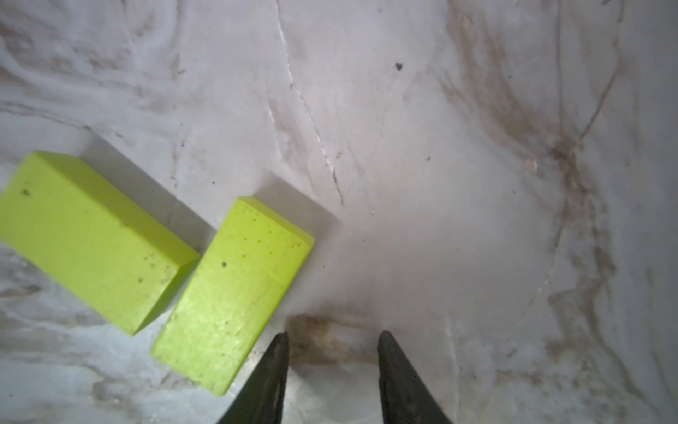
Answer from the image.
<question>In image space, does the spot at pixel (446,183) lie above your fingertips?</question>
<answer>yes</answer>
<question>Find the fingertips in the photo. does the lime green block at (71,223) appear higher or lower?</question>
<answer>higher</answer>
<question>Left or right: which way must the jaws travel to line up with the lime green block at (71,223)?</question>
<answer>left</answer>
